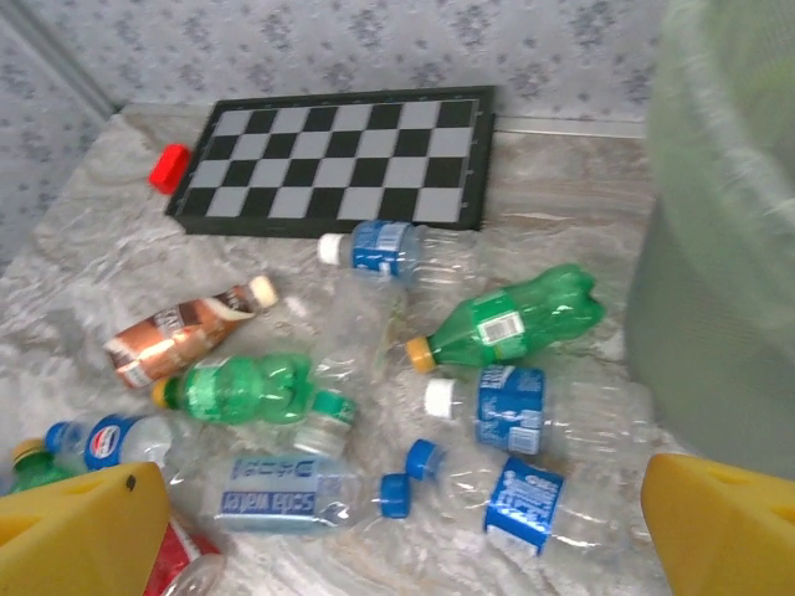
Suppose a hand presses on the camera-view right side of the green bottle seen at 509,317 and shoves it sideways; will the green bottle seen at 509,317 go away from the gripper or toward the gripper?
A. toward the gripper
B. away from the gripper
A.
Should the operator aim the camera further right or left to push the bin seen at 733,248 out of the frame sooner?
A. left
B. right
A.
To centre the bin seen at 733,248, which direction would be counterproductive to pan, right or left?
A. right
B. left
B.
